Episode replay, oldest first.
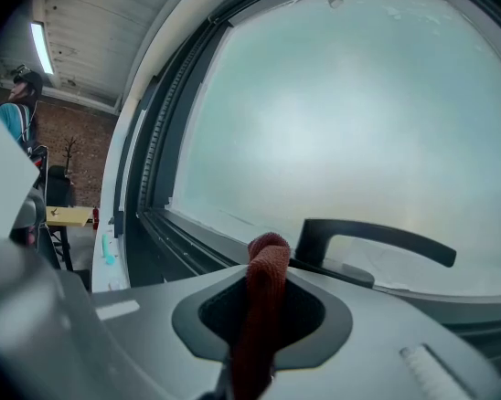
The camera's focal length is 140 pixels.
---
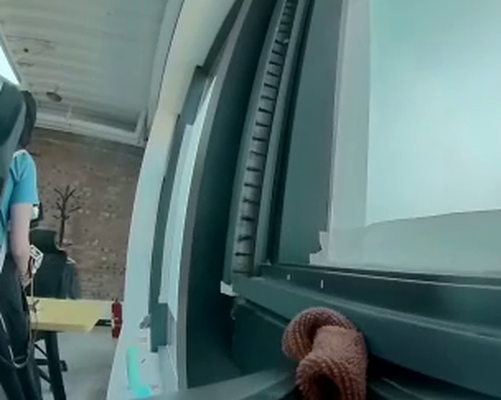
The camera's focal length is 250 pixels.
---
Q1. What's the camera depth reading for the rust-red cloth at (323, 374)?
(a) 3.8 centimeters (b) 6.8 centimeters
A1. b

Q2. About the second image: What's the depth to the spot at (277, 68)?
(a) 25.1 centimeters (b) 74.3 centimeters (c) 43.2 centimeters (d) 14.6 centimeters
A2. a

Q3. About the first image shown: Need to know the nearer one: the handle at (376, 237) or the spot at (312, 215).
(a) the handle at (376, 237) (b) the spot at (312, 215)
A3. a

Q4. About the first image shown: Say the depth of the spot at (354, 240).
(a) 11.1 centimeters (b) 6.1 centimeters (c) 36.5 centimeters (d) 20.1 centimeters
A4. a

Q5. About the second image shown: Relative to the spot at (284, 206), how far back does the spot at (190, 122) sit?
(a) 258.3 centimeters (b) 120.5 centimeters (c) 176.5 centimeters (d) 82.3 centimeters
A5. c

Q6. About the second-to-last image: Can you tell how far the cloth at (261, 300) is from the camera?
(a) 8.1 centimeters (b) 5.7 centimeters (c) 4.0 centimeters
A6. a

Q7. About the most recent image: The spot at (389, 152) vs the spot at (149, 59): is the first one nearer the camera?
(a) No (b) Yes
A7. b

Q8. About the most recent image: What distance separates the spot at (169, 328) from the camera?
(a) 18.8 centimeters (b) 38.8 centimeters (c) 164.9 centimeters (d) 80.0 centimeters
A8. c

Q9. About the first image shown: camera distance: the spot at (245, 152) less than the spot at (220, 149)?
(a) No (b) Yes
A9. b

